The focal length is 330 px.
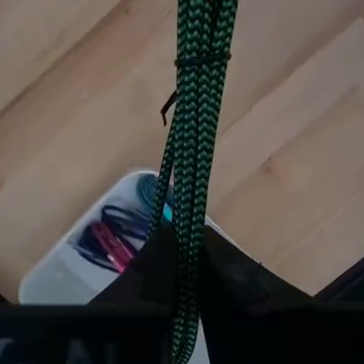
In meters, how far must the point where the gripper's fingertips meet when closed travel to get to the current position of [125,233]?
0.20

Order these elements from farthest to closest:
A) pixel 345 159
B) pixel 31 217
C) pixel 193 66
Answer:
pixel 345 159 > pixel 31 217 > pixel 193 66

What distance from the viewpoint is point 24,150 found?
27.6 cm

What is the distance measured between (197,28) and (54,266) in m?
0.28

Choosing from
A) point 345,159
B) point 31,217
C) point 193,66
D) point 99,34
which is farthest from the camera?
point 345,159

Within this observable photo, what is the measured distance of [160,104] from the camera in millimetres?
288

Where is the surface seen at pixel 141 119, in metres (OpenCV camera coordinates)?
(-0.037, -0.056, 0.288)

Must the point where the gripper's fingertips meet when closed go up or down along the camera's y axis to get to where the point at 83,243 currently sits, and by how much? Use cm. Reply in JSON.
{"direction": "down", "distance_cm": 3.8}

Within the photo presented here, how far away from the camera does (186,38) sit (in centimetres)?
8.1

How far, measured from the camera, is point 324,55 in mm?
303

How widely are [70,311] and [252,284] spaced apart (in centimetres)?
4.3

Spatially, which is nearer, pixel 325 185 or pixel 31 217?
pixel 31 217

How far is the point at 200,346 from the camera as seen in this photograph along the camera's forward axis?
1.025 feet

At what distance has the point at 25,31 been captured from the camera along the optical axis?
256mm

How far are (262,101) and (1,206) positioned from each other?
255mm

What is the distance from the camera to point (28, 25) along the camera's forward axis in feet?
0.84

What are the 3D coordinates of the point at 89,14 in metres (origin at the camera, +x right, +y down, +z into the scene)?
(-0.076, -0.137, 0.262)

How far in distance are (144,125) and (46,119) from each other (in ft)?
0.28

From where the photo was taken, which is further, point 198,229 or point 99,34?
point 99,34

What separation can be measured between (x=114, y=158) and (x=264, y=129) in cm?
14.0

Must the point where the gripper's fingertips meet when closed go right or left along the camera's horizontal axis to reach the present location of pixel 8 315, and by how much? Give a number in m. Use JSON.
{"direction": "left", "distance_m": 0.020}

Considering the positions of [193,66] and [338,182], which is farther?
[338,182]

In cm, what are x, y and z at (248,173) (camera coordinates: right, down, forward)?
(6.2, -0.8, 31.6)

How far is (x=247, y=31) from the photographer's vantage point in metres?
0.29

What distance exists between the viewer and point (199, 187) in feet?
0.29

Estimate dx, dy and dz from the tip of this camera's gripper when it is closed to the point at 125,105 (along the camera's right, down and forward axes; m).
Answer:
(-0.051, -0.087, 0.173)

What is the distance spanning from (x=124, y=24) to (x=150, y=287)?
257 millimetres
